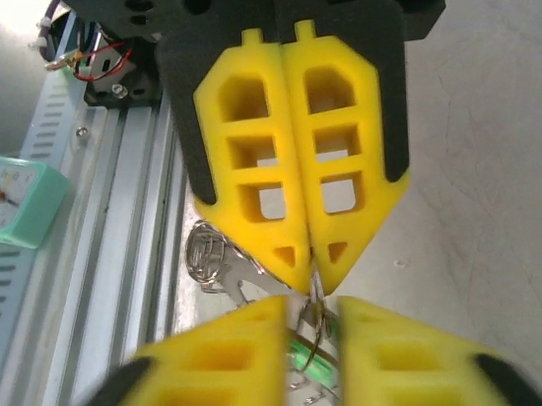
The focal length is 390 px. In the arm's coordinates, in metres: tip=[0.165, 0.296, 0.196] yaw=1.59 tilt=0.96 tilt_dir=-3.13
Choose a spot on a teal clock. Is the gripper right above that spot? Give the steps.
Teal clock: pixel (20, 199)
Where the gripper would land: (309, 359)
Offset right in the image ≈ -0.211 m
Offset up in the image ≈ 0.105 m
Image right, in the arm's axes = (cos(yaw), sin(yaw)) = (cos(1.59), sin(1.59)) = (-0.019, 1.000)
Image up, in the arm's axes = (-sin(yaw), cos(yaw)) = (-1.000, -0.019)
Move = offset right * image right + offset up * image up = -0.211 * (-0.019, 1.000) + 0.105 * (-1.000, -0.019) = (-0.101, -0.213) m
Target = tip + move = (0.165, 0.296) + (-0.101, -0.213) = (0.064, 0.083) m
Length of the move = sqrt((-0.101)^2 + (-0.213)^2) = 0.236 m
Lined up (within 0.02 m)? 0.236 >= 0.02, so no
